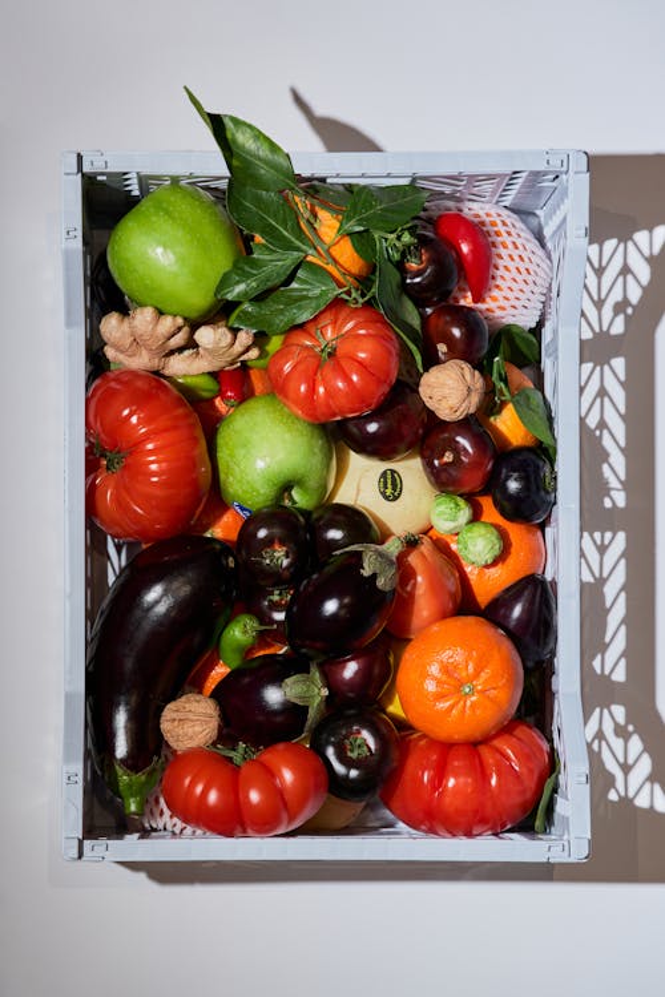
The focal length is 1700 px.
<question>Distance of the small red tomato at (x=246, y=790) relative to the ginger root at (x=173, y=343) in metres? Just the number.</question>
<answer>0.256</answer>
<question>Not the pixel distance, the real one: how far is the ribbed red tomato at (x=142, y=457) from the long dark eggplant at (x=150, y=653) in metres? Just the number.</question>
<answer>0.112</answer>
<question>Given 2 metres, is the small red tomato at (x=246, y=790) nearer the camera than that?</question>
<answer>yes</answer>
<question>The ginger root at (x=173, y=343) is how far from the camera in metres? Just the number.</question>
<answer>0.972</answer>
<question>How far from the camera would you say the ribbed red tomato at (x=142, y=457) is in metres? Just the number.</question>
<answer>0.956</answer>
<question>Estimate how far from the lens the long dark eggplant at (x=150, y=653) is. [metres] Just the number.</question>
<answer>0.966</answer>
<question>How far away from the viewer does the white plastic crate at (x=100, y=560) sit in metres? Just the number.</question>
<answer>1.035</answer>
